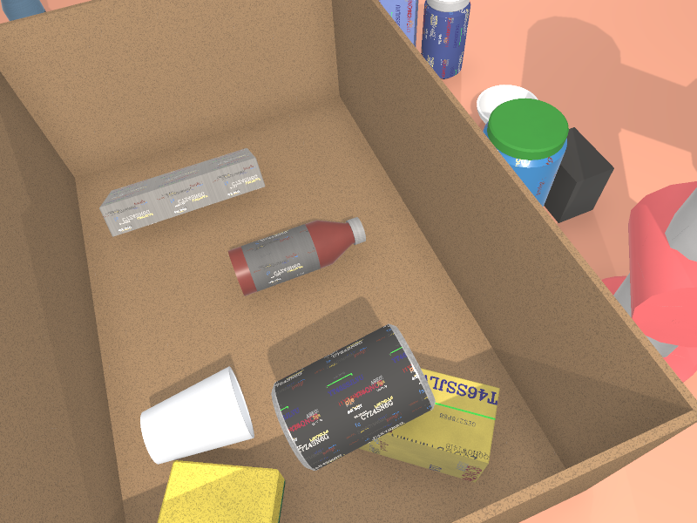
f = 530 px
nearer item, the block located at [578, 179] vs point [657, 331] = point [657, 331]
depth diff the bottle located at [293, 253] - the can located at [351, 397] (meters) = 0.194
point [509, 312] vs the box located at [181, 191] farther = box located at [181, 191]
real distance the bottle located at [293, 253] to the can located at [351, 397] (meters) = 0.231
point [178, 152] camera range (meters) = 0.746
point [209, 267] distance from lens (meters) = 0.635
camera-to-point [240, 170] distance (meters) = 0.612
